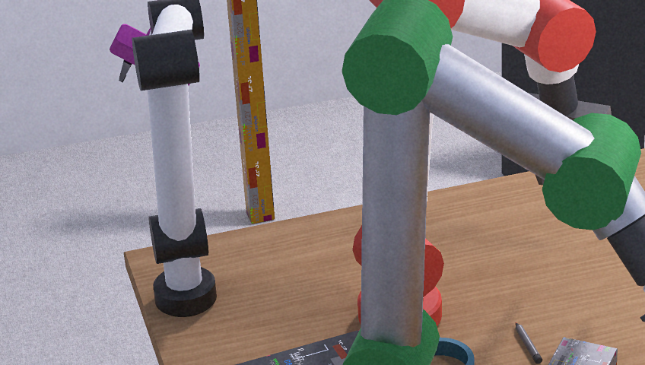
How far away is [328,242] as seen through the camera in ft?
8.178

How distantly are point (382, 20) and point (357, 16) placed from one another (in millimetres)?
2987

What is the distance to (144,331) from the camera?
3878 mm

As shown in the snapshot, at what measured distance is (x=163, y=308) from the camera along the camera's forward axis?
2.345m

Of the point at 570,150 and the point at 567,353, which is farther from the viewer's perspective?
the point at 567,353

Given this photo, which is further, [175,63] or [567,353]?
[567,353]

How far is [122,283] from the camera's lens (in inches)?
159.78

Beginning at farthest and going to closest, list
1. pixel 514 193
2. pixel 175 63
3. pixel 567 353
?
pixel 514 193 > pixel 567 353 > pixel 175 63

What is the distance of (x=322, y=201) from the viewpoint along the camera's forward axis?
4335mm

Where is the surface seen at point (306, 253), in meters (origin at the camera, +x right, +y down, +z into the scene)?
(-0.023, 0.106, 2.469)

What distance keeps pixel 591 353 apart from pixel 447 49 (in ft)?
1.944

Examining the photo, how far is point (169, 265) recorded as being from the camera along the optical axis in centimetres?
232.3

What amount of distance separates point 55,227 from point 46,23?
1.901ft

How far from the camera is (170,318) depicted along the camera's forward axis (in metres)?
2.343

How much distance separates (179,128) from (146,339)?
1800 mm

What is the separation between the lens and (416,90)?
5.661 feet

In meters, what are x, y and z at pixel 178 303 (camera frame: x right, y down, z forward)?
(-0.202, 0.170, 2.329)
